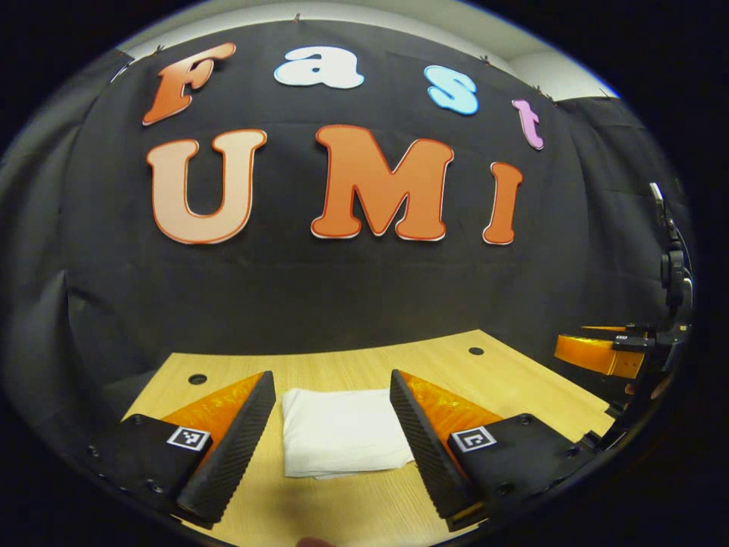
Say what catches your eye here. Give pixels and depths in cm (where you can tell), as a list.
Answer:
- wooden table (531, 387)
- white trousers (341, 431): 33.7 cm

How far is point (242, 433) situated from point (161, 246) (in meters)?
0.602

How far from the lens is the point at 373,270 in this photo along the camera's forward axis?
61.6cm

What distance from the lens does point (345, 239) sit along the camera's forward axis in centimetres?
56.4

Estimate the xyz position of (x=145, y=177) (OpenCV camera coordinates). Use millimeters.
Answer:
(-510, -272, 358)

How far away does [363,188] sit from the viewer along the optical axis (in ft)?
1.696

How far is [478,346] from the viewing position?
67.5cm

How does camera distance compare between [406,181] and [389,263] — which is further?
[389,263]

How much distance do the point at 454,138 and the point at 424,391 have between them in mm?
630

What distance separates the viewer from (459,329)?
30.44 inches

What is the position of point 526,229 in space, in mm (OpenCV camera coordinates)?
(537, -161, 658)

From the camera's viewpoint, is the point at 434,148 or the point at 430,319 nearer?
the point at 434,148

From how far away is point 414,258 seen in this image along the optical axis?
618 millimetres

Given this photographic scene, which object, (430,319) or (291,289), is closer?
(291,289)

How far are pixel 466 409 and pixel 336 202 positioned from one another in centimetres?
50.6

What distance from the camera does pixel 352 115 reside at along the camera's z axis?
44.2 centimetres

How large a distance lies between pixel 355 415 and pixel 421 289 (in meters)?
0.412

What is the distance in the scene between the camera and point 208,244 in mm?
482
